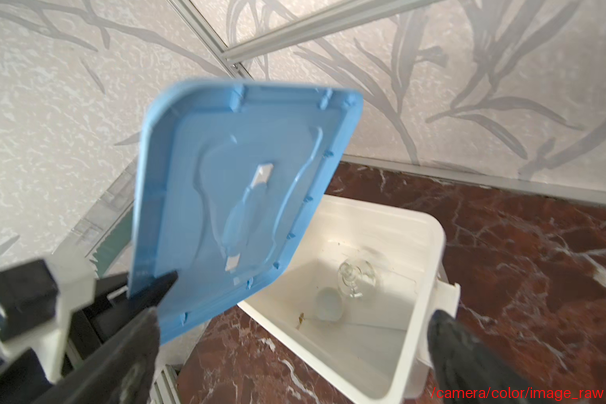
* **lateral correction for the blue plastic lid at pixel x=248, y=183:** Left
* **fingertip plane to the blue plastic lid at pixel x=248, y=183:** 7.1 inches
